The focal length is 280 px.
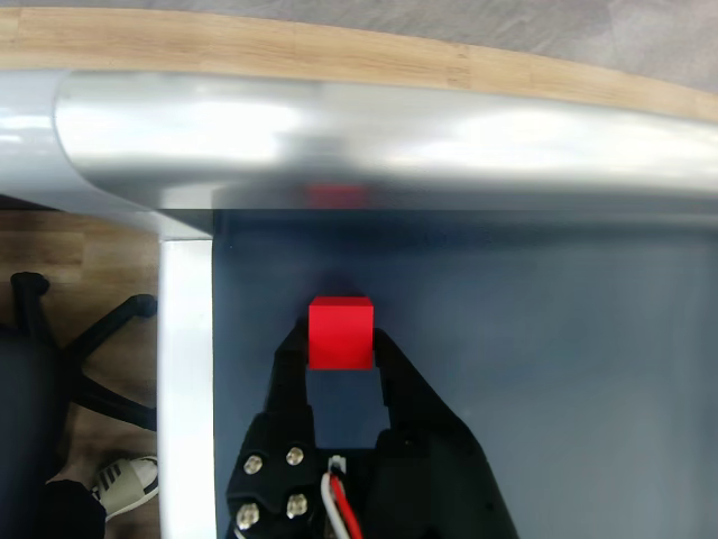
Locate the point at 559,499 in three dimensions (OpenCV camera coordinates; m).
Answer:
(0.134, 0.148, 0.175)

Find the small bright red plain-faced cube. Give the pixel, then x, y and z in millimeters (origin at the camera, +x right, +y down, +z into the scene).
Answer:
(339, 334), at (-6, 32, 136)

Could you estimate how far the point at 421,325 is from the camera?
0.166 m

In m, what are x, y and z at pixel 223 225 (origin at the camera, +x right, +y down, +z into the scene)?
(-0.069, -0.024, 0.150)

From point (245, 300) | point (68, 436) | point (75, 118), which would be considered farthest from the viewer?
point (68, 436)

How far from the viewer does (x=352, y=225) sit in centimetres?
16.2

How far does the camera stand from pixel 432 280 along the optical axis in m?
0.169

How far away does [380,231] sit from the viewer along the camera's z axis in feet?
0.539

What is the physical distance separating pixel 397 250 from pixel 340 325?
5.9cm

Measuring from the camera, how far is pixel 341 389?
15.7 cm

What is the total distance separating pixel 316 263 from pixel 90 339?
85.8 centimetres

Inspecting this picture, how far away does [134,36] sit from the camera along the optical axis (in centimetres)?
73.0

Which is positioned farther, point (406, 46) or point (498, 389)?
point (406, 46)

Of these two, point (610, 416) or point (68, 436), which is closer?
point (610, 416)

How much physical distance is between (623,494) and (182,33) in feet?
3.879

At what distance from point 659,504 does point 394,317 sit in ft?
0.791

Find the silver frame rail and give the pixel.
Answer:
(360, 135)

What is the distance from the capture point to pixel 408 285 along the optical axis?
0.545 feet

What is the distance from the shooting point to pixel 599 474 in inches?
7.10
